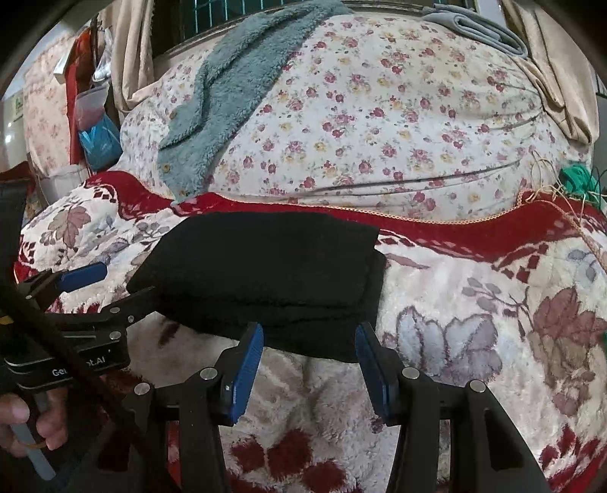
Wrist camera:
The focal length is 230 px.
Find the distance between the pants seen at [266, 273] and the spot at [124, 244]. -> Roughly 12.6 inches.
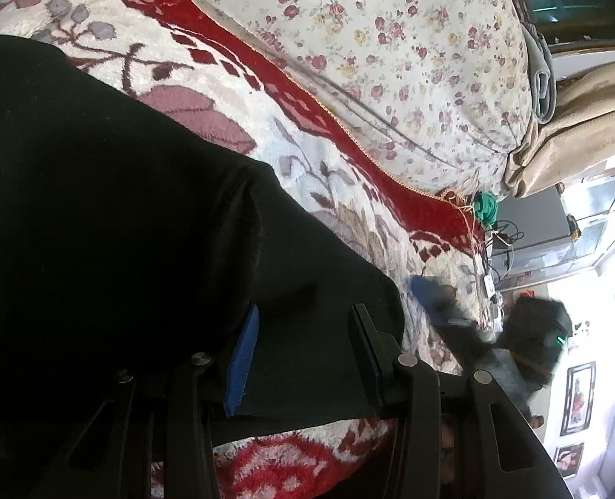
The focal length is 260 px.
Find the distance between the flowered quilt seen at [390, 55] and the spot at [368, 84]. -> Roughly 2.8 inches.
